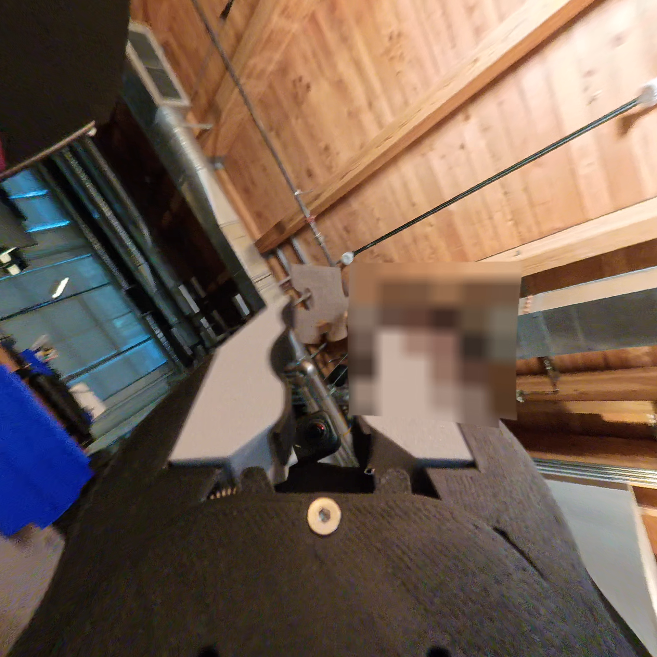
Operator: Give the 3D distance separating the surface at 382,107 and the surface at 313,391. Round it.
Robot: 2.9 m
Operator: Would the surface at 495,165 be farther from the viewpoint than the surface at 34,28? Reply YES or NO.
Robot: YES
Operator: Which one is more in the foreground, the surface at 46,208 or the surface at 651,610?
Robot: The surface at 651,610
Operator: Compare the depth of the surface at 510,31 and the surface at 382,107. Which is farther?
Robot: The surface at 382,107
Operator: Estimate the camera's range to the surface at 313,391. Round it.
Robot: 3.3 m
Operator: How far off is the surface at 34,28 from the surface at 46,208? Round it.
Robot: 6.9 m
Operator: How distant is the surface at 495,165 from the surface at 651,610? Round it.
Robot: 3.0 m
